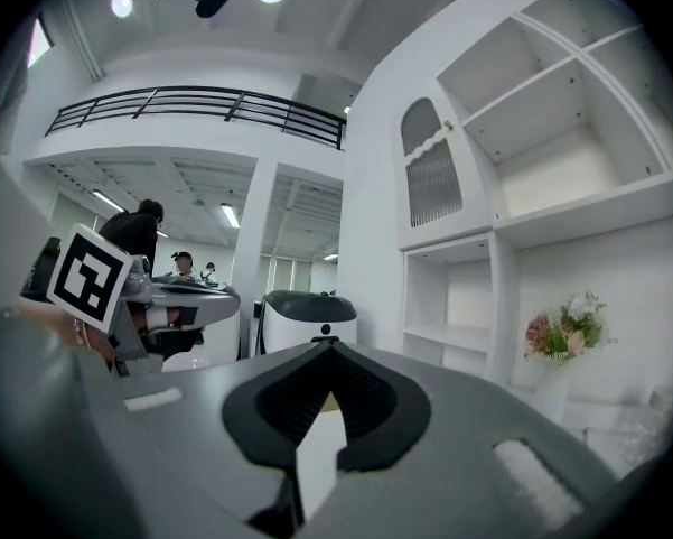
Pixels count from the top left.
Operator: Quick one: the spot at column 214, row 298 or the spot at column 291, row 193, which is farther out from the camera?
Robot: The spot at column 291, row 193.
Operator: I want to know how far the spot at column 430, row 314 is from the spot at column 423, row 169.
Robot: 48 centimeters.
Operator: Is the spot at column 417, row 233 less than 30 centimeters away from where the picture was taken?
Robot: No.
Operator: The spot at column 391, row 217 or the spot at column 423, row 169: which one is farther away from the camera?
Robot: The spot at column 391, row 217.
Operator: What's the spatial distance between the spot at column 391, row 217 and the spot at column 467, row 351?
Robot: 77 centimeters.
